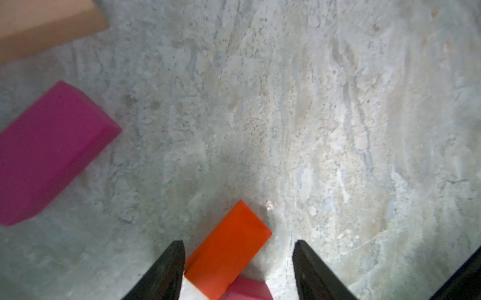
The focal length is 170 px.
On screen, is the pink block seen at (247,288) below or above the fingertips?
Below.

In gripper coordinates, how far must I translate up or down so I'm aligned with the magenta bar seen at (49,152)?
Up: 0.054 m.

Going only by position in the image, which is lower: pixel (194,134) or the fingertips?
The fingertips.

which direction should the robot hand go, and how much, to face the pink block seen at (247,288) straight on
Right: 0.006 m; down: 0.028 m.

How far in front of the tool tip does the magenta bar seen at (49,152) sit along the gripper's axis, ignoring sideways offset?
Approximately 0.005 m.

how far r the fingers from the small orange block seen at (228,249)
Approximately 0.005 m.

